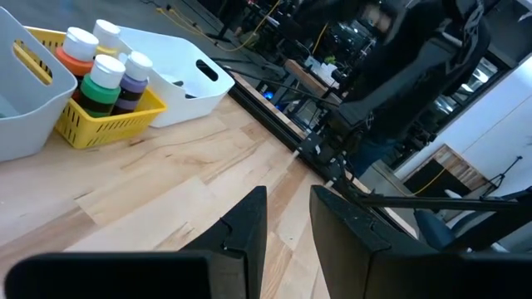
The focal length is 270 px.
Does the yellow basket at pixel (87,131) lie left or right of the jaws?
left
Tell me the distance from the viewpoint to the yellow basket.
about 26.8 cm
